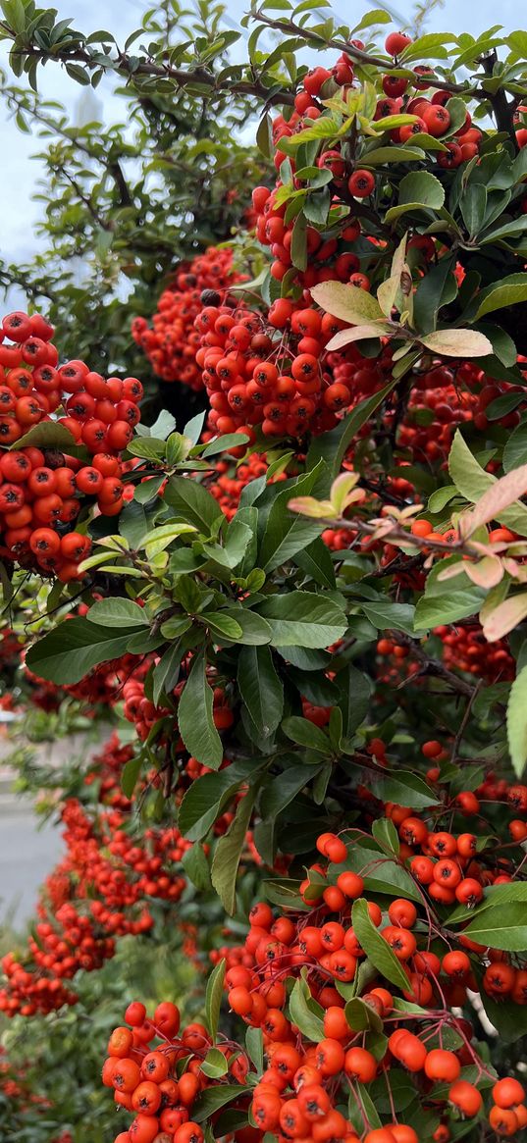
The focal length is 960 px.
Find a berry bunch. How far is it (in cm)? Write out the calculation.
Position in the image: (271, 368)
Edge pixels: (200, 345), (381, 382)
Apparent size = √((381 − 200)² + (382 − 345)²) = 185 px
Physical size ≈ 5.0 cm
Depth = focal length × physical size / apparent size = 960 × 5.0 / 185 = 25.9 cm
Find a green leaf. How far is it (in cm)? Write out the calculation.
Position in the image: (231, 854)
Edge pixels: (223, 907), (248, 790)
Apparent size = √((248 − 223)² + (907 − 790)²) = 120 px
Physical size ≈ 3.1 cm
Depth = focal length × physical size / apparent size = 960 × 3.1 / 120 = 24.8 cm
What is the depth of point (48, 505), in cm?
22.6
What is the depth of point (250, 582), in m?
0.234
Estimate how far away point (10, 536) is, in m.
0.228
